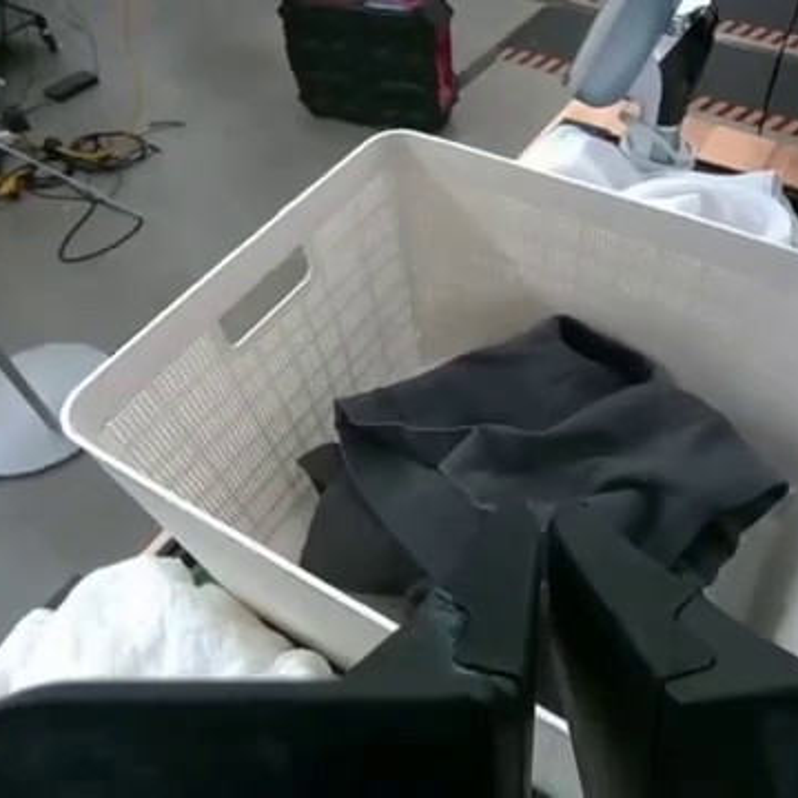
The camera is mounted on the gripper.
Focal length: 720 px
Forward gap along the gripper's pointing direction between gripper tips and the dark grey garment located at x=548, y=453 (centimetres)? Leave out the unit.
26.7
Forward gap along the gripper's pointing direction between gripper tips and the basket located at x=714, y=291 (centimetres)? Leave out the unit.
34.6
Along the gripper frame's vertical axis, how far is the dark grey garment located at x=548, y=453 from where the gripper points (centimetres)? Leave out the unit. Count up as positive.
-10.4
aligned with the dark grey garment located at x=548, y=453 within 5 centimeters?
No.
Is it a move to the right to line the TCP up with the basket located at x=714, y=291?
Yes.
